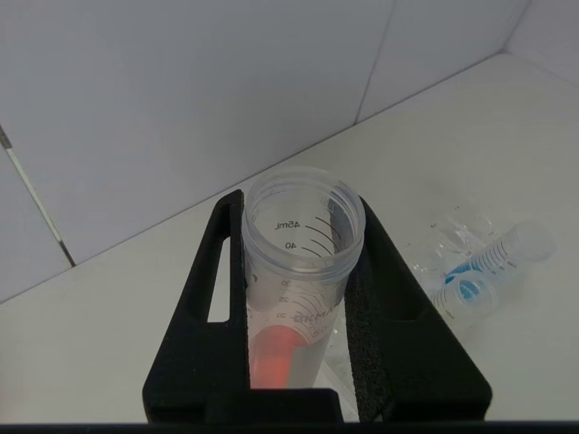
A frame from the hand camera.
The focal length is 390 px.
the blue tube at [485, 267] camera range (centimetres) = 33.4
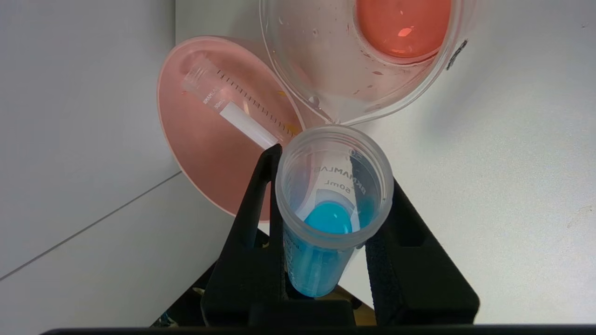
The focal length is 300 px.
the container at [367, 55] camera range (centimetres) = 20.4
